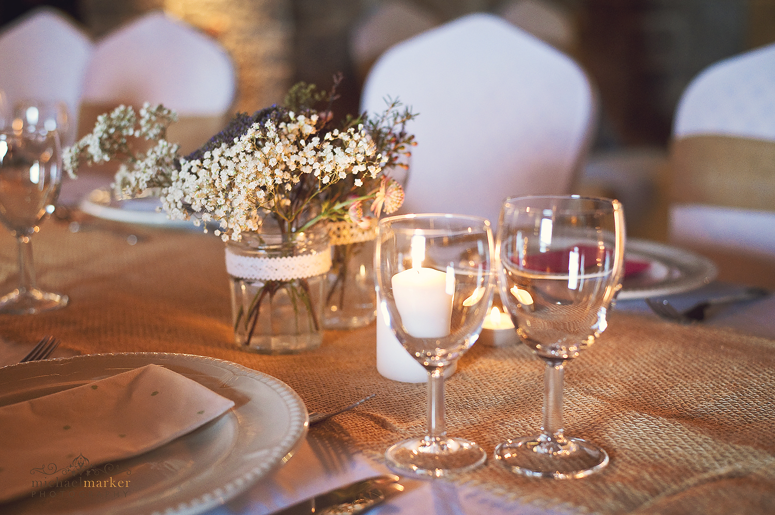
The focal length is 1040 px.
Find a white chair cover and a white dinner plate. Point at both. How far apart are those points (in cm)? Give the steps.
White chair cover: pixel (484, 115), depth ≈ 178.1 cm
White dinner plate: pixel (128, 209), depth ≈ 152.9 cm
Offset across the image ≈ 57.2 cm
Depth offset = 178.1 - 152.9 = 25.2 cm
Distance = √(offset across the image² + depth offset²) = √(57.2² + 25.2²) = 62.5 cm
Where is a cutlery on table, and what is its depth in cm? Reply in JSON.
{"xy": [701, 306], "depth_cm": 111.7}
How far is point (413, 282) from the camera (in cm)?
80.6
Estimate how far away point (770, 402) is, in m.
0.91
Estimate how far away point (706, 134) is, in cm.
174.1
